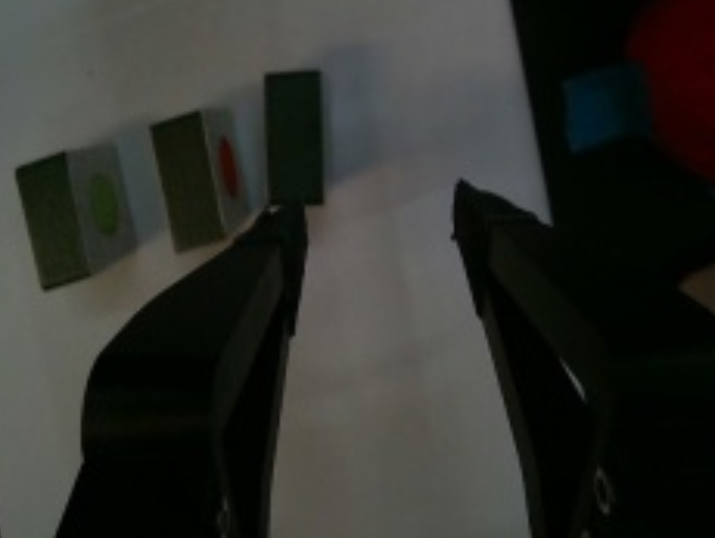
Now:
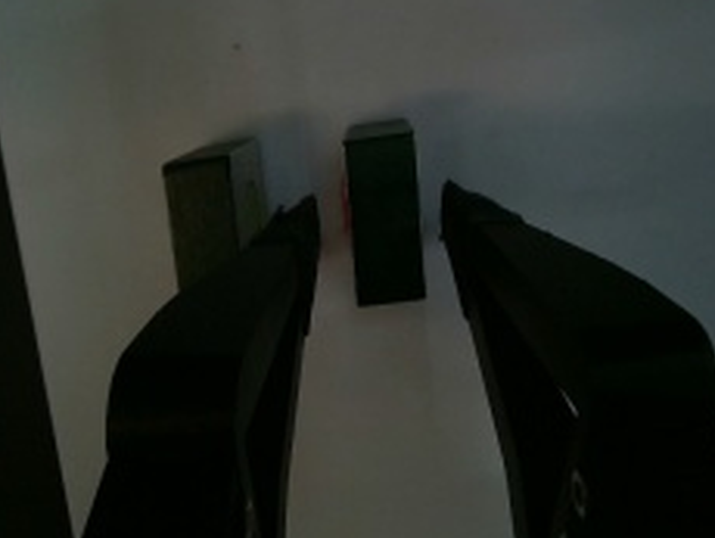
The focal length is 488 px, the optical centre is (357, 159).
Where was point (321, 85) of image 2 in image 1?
[159, 90]
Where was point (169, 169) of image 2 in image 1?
[21, 170]
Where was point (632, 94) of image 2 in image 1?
[411, 51]
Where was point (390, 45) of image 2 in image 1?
[210, 47]
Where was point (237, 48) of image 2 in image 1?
[90, 73]
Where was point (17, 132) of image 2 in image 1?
out of view
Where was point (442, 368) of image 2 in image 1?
hidden
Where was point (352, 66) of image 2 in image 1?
[182, 71]
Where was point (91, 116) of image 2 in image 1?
out of view
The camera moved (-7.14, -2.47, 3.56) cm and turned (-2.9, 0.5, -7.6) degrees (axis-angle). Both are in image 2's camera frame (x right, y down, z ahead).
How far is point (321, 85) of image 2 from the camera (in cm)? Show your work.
Same point in image 1: (159, 90)
Lens distortion: small, but non-square pixels can throw off triangulation
Depth by eye ~ 17.5 cm
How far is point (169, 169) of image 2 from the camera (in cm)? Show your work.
Same point in image 1: (21, 170)
Lens distortion: small
With the camera's turn undone = (21, 170) rotated by (2.9, -0.5, 7.6) degrees = (17, 100)
Shift in x = 17 - 169 = -152 px
Pixels from centre = 17 - 357 = -340 px
Depth = (focal length * move right - pixels from centre * move ahead) / shift = (488 * (-7.14) - (-340) * 3.56) / (-152) = (-3484.32 - (-1210.4)) / (-152) = -2273.92 / (-152) = 15.0 cm
